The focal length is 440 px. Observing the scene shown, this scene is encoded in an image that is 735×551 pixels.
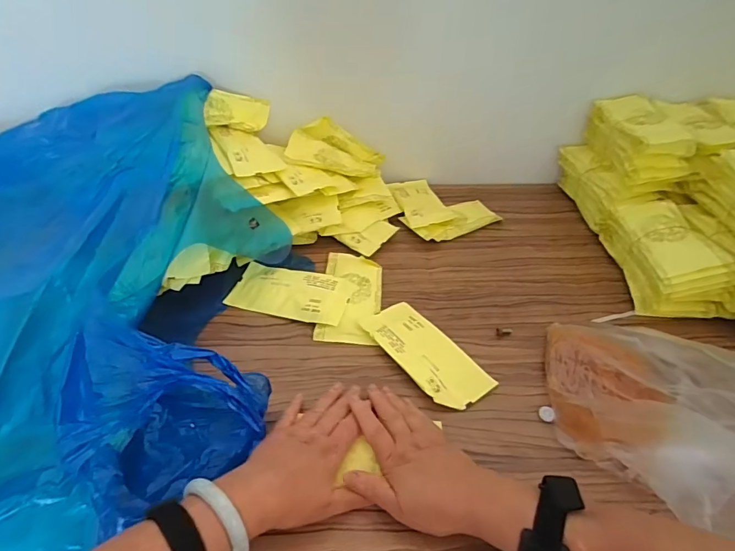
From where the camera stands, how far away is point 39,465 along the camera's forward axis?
40.9 centimetres

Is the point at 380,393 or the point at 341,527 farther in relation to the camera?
the point at 380,393

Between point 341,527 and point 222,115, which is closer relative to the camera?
point 341,527

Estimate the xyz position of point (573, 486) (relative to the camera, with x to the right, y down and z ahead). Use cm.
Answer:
(16.1, 16.5, 34.4)

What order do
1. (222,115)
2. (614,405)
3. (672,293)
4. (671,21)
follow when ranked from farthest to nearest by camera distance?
1. (671,21)
2. (222,115)
3. (672,293)
4. (614,405)

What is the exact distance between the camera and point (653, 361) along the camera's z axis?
506mm

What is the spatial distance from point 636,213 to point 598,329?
0.716ft

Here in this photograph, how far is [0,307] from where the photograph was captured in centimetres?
46.3

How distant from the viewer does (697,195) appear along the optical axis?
2.205 ft

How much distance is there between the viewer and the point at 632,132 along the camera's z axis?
27.01 inches

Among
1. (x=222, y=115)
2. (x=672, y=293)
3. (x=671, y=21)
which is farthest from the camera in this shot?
(x=671, y=21)

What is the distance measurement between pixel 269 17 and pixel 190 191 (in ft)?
2.952

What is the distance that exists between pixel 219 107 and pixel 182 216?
248 mm

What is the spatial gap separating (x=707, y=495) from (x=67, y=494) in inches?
21.34

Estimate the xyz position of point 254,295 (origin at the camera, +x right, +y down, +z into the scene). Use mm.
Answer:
(-162, 28, 633)

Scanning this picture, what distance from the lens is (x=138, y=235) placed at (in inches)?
21.81

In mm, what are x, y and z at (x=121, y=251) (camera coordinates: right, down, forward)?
(-299, -29, 536)

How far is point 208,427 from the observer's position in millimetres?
479

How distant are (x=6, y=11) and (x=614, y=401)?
1497 millimetres

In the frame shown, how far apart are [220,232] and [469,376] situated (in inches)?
15.34

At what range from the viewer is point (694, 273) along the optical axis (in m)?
0.565

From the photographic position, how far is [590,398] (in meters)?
0.489
